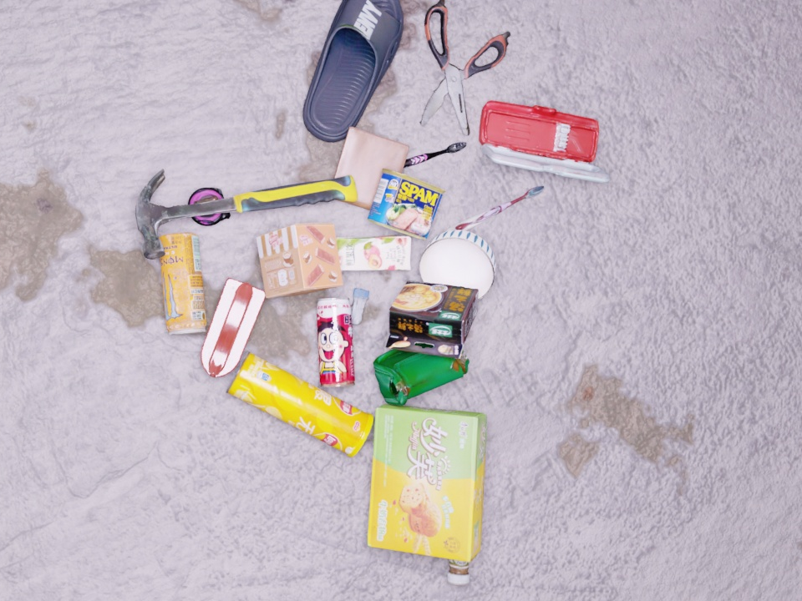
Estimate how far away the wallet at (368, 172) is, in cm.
118.4
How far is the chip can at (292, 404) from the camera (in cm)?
113.3
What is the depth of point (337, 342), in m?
1.129
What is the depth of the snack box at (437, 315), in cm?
113.1
